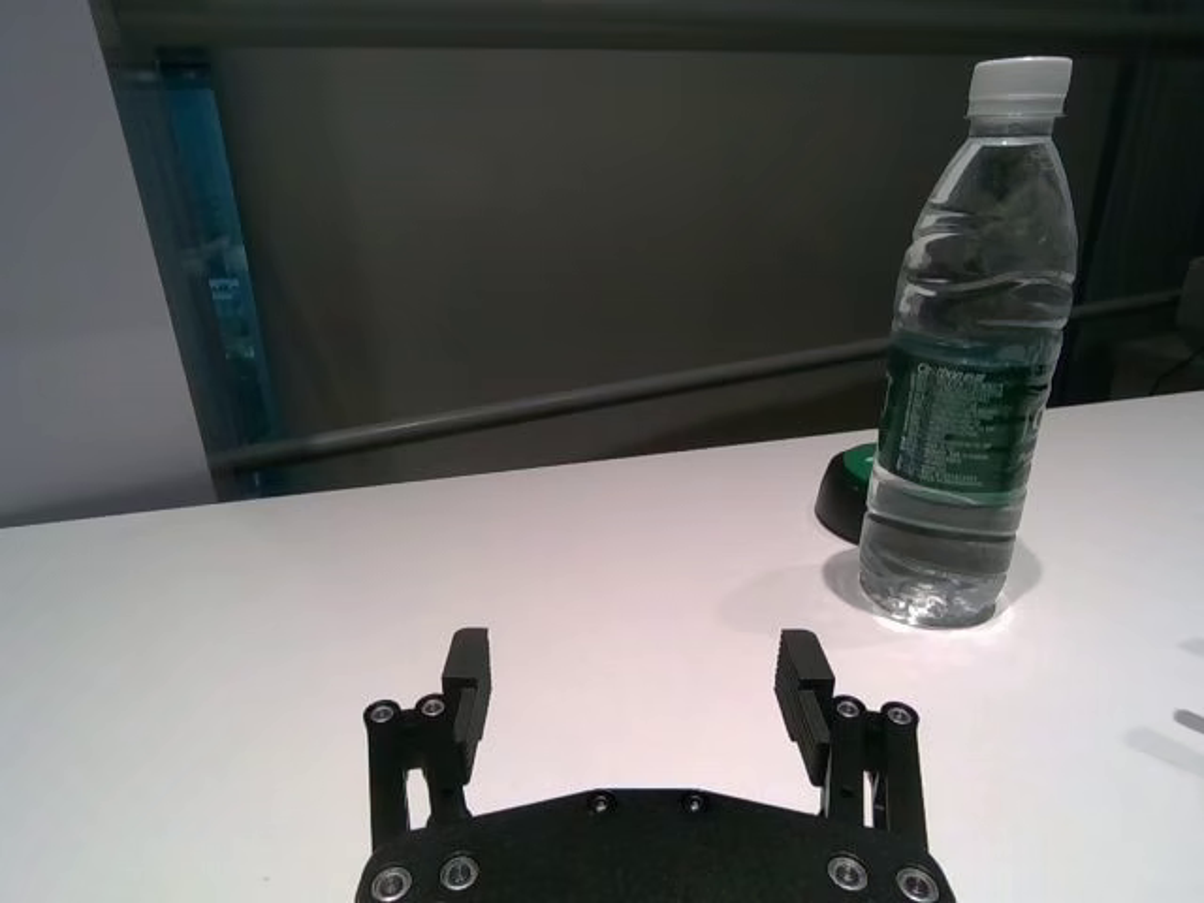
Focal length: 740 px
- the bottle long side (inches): 9
